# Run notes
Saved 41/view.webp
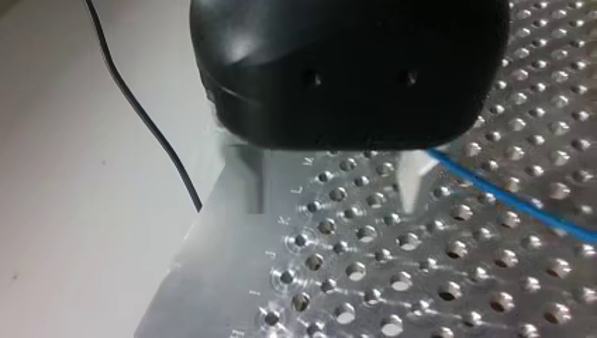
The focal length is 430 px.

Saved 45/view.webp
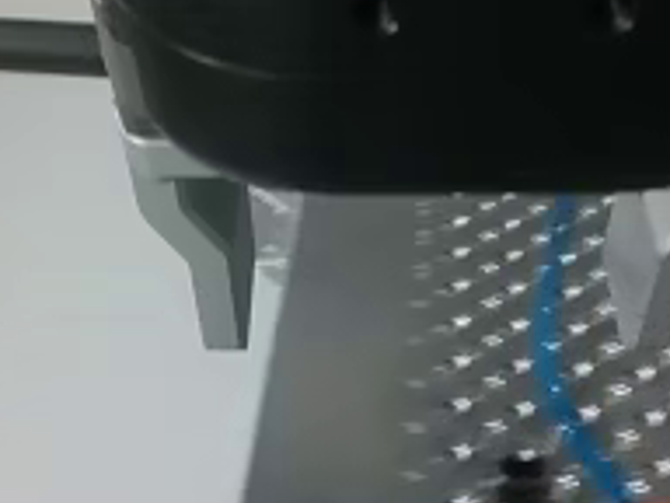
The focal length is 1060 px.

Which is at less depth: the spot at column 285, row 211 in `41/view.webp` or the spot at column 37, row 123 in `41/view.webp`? The spot at column 285, row 211 in `41/view.webp`.
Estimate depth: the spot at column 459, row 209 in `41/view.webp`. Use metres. About 0.205 m.
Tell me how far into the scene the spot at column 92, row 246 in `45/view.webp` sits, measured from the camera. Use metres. About 0.435 m.
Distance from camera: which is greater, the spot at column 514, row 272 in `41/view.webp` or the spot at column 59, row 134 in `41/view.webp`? The spot at column 59, row 134 in `41/view.webp`.
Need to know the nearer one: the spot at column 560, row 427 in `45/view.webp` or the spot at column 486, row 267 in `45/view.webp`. The spot at column 560, row 427 in `45/view.webp`.
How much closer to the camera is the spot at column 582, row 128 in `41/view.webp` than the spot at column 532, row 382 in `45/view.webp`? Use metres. 0.127 m.
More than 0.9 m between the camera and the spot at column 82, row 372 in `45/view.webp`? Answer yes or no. No.
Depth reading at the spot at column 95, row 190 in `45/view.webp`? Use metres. About 0.467 m.
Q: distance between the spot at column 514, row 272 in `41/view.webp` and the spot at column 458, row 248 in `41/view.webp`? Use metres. About 0.024 m.
